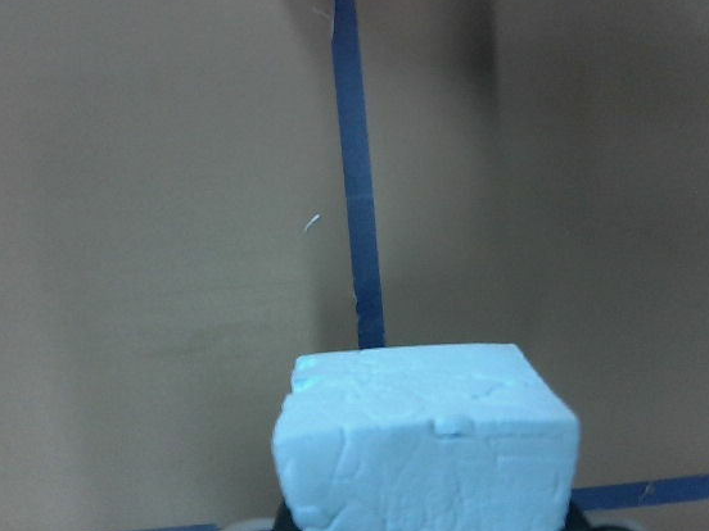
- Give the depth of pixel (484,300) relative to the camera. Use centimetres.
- about 21.6cm
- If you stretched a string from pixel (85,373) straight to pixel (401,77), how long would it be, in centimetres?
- about 15.5cm
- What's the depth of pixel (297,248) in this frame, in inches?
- about 8.4in
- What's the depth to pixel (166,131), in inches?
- about 8.3in
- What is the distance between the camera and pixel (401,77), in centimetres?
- about 20.9cm
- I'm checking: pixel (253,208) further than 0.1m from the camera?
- yes
